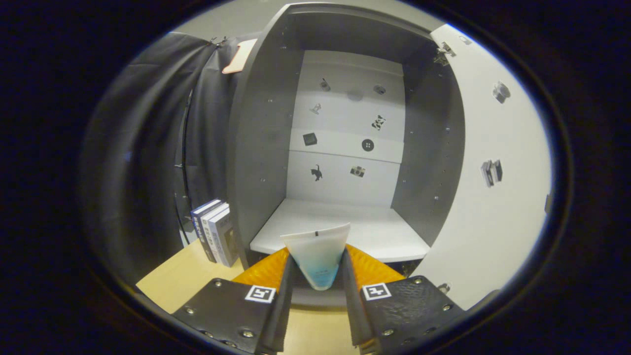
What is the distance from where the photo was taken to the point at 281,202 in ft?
1.480

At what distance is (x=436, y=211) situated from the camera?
0.878 feet

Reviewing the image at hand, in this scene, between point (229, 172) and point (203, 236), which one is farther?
point (203, 236)

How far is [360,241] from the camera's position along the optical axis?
0.298m

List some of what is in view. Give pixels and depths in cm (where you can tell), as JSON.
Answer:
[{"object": "cabinet", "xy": [345, 148], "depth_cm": 46.5}, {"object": "table", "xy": [187, 281]}, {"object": "soft tube", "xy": [318, 256]}]

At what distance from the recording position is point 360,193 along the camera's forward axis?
0.495 meters

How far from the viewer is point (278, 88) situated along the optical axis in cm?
26.9

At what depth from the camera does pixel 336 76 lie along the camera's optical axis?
419 mm

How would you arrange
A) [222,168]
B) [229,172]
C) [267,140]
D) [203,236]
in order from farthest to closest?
[222,168]
[203,236]
[267,140]
[229,172]

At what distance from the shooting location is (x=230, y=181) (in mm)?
185

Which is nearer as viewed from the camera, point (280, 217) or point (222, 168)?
point (280, 217)

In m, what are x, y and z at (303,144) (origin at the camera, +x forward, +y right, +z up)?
(0.467, -0.048, 0.134)

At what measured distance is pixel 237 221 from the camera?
0.200 m

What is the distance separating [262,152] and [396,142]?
397 mm

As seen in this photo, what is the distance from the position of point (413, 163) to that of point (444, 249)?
275mm

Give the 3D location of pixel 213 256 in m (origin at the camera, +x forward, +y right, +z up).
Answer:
(0.444, -0.394, -0.306)

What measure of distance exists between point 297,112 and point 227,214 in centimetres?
43.0

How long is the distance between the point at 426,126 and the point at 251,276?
0.462 meters
